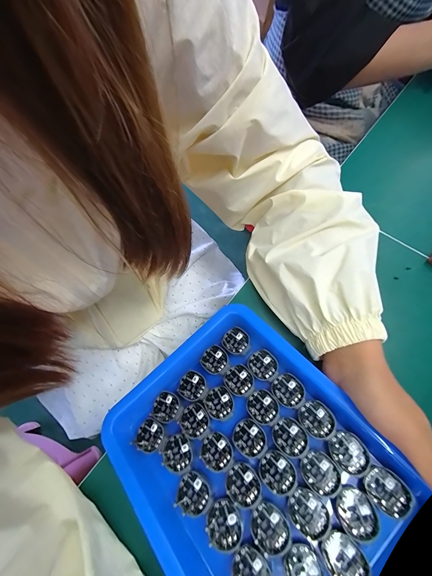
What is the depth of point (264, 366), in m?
0.230
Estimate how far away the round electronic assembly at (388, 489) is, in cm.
17.8
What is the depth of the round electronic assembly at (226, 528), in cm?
18.4
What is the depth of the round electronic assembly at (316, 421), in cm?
20.4
